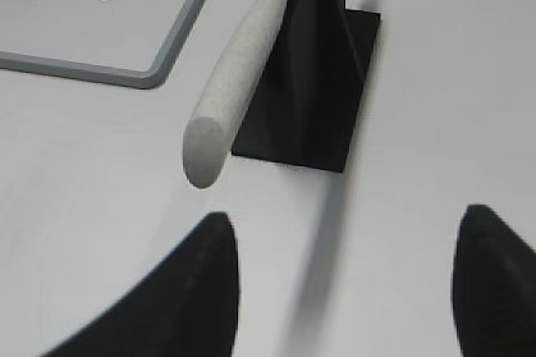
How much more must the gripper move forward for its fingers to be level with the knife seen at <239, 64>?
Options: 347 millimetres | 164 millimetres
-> 164 millimetres
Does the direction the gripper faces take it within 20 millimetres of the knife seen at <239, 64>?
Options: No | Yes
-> No
